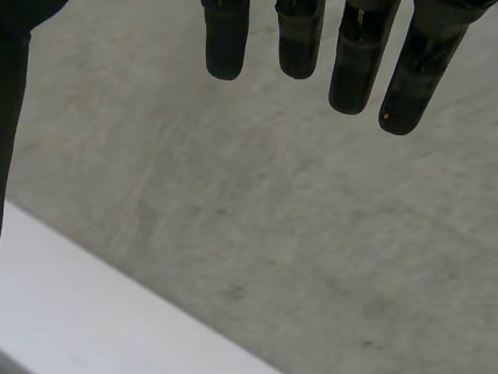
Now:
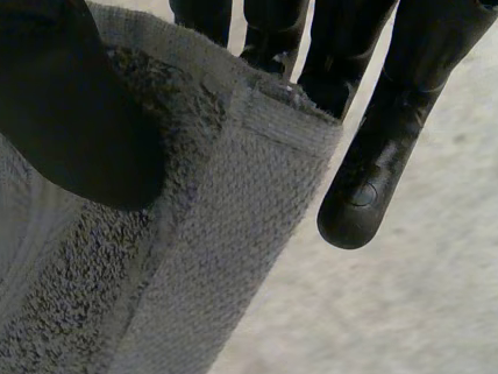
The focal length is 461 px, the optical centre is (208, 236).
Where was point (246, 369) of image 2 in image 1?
[366, 311]
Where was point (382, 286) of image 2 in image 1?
[495, 187]
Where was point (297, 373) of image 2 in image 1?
[421, 301]
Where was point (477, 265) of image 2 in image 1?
out of view
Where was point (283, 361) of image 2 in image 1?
[403, 293]
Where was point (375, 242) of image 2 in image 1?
[475, 143]
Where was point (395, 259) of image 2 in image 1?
out of view
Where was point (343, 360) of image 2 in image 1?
[469, 276]
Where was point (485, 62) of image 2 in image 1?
out of view
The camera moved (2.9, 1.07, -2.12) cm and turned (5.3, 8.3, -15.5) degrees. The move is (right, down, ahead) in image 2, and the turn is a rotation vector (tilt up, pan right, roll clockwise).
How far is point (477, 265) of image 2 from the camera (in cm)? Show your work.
Match in image 1: out of view, so can't triangulate
Estimated depth ≈ 62.5 cm
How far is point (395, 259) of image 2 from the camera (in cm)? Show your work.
Match in image 1: out of view, so can't triangulate
Estimated depth ≈ 64.4 cm
